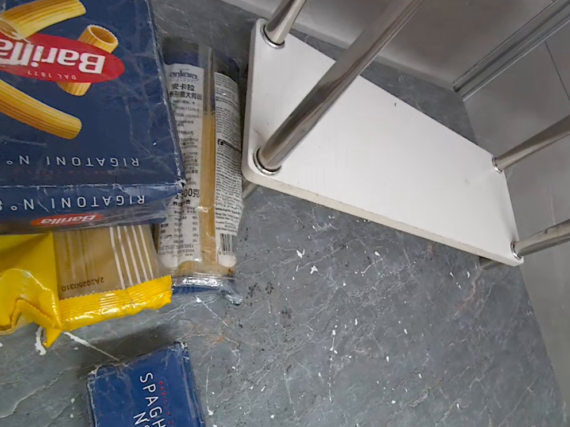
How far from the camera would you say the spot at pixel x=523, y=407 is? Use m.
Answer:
0.555 metres
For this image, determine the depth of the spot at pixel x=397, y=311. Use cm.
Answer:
49.8 centimetres
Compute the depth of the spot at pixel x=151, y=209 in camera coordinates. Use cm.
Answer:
31.4 centimetres
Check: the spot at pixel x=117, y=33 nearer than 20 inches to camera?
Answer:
Yep
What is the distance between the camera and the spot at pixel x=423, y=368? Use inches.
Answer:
19.0 inches
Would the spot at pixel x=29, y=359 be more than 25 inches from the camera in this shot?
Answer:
Nope
